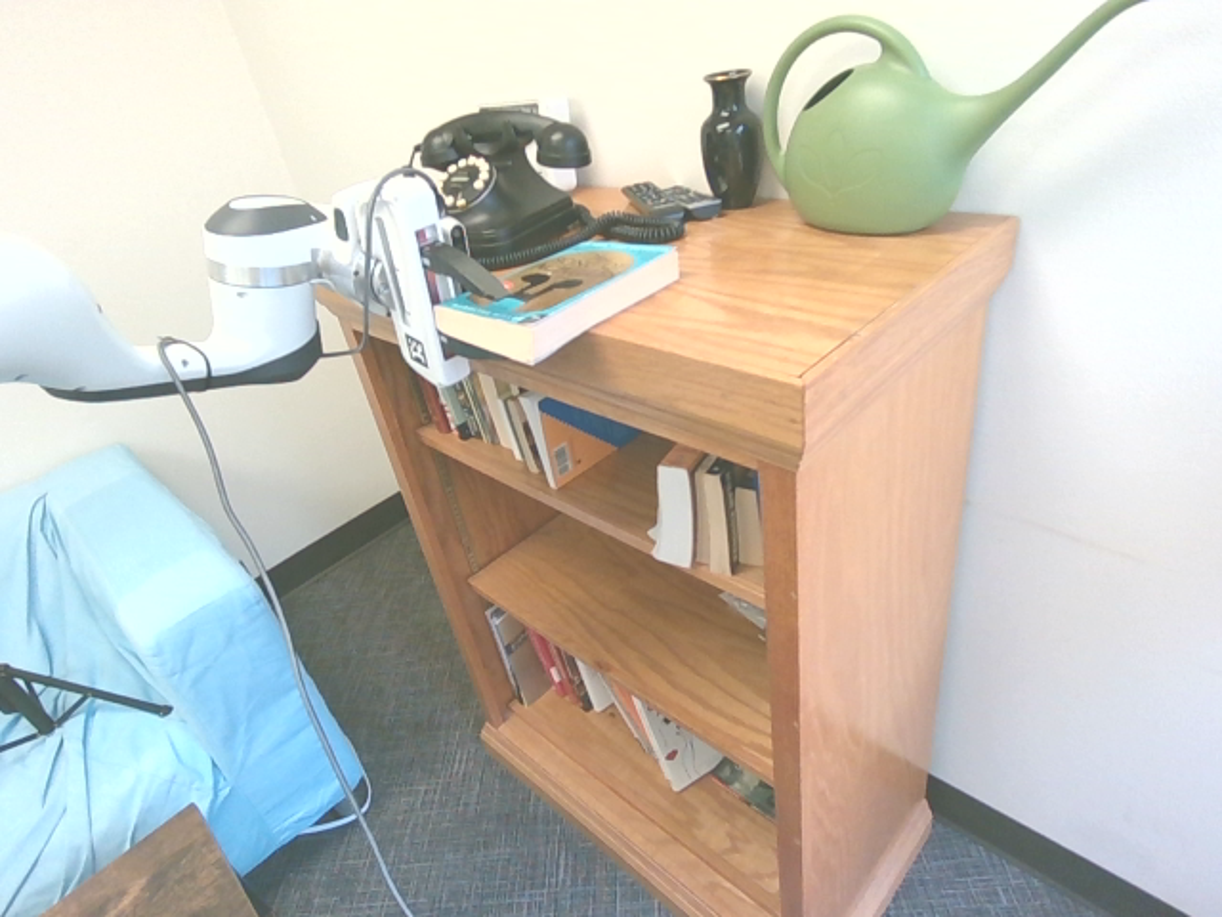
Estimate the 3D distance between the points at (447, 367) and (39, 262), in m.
0.324
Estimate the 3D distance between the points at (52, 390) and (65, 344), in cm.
6.3
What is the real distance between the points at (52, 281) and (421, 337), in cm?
28.8
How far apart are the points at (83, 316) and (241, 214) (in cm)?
17.7
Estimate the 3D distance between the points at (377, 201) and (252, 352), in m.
0.202
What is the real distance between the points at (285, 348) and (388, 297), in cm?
11.7
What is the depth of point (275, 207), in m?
0.700
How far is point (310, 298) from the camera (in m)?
0.747
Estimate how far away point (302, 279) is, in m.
0.730
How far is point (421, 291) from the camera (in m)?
0.684
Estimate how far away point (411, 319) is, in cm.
72.5
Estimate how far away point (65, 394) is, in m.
0.601
